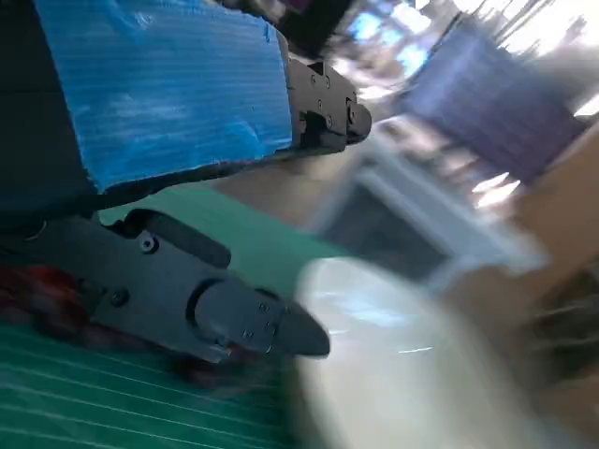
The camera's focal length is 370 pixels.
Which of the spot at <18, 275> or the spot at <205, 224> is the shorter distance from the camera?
The spot at <18, 275>.

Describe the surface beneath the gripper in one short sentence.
It is a green mat marked with thin, light lines.

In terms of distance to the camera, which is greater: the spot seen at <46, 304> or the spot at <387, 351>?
The spot at <387, 351>.

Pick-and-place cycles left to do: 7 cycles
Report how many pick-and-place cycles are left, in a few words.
7 cycles left

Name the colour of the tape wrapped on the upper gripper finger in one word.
Blue

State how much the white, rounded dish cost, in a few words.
Can't tell from the photo.

